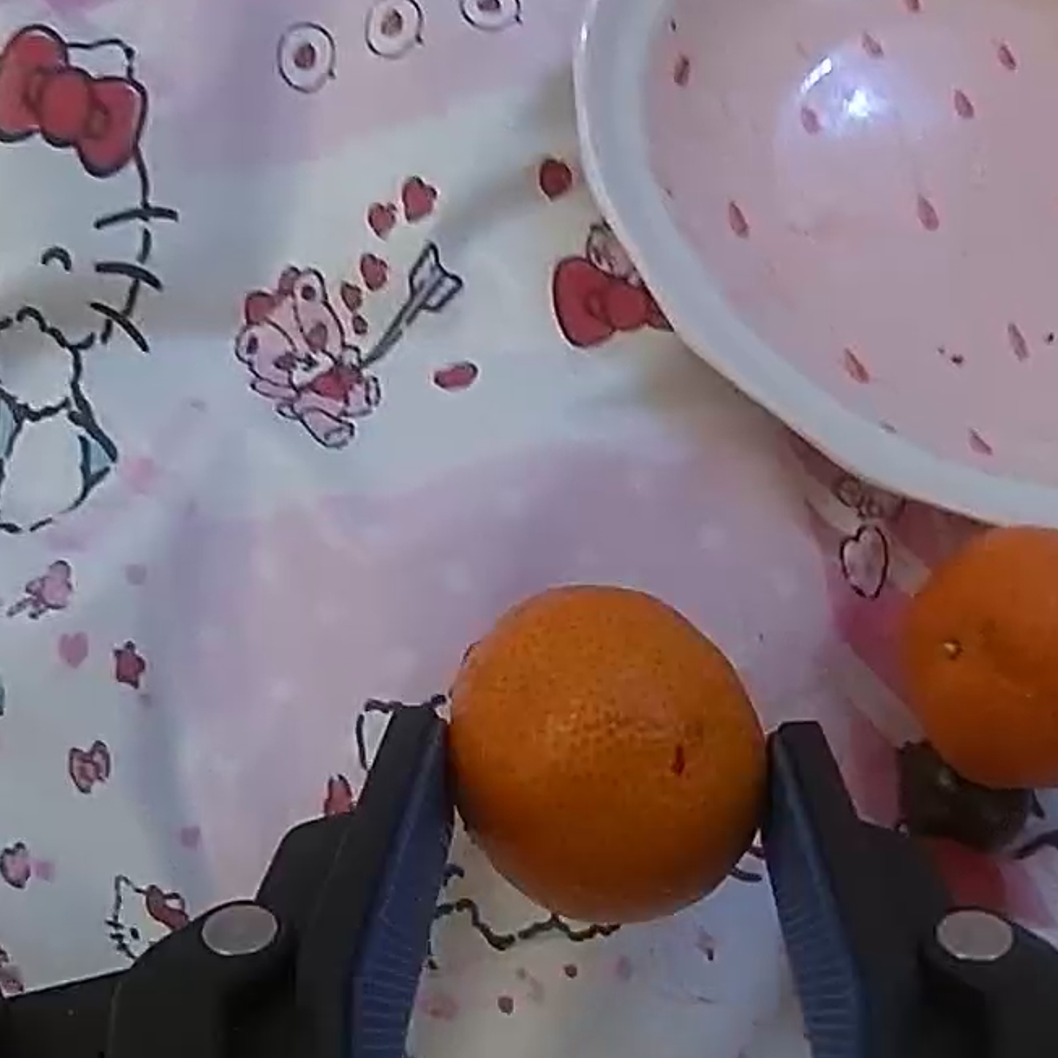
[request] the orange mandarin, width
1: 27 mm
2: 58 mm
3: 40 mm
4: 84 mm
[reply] 3
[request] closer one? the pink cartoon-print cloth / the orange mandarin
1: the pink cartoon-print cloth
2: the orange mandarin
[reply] 2
